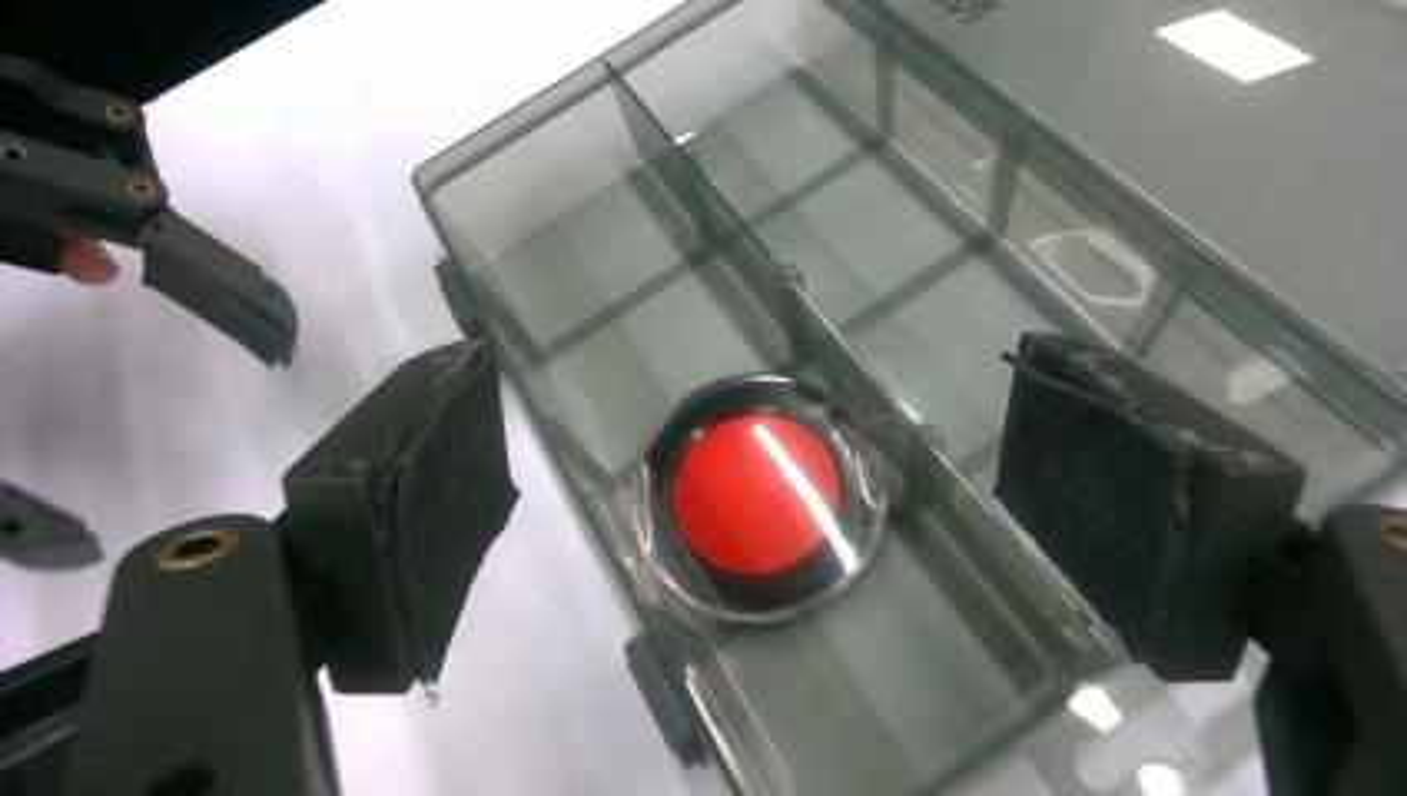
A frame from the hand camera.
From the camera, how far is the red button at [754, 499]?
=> Roughly 17.2 cm.
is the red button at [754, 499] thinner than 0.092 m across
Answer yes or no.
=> Yes.
